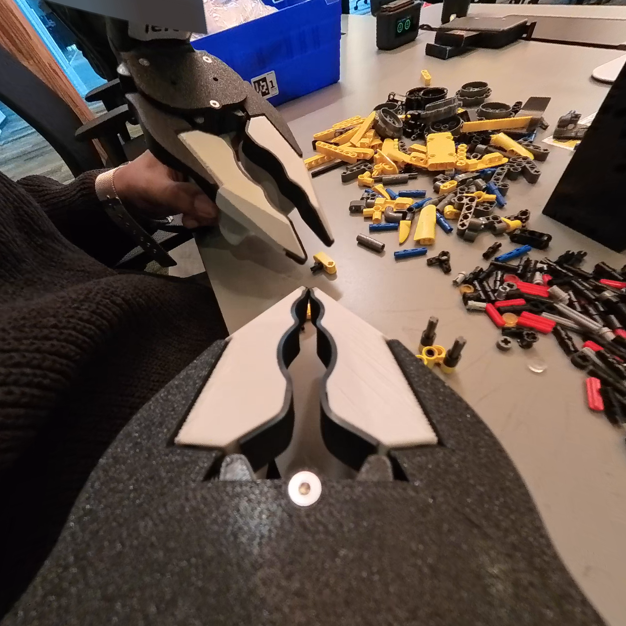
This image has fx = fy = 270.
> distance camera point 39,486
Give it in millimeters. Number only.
105
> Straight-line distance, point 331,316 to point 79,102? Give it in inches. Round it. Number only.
80
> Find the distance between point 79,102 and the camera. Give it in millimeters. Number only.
1390
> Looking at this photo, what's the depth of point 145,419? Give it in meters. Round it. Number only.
0.07
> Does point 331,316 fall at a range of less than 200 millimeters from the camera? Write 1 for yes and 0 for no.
1
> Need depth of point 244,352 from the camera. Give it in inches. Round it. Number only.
4
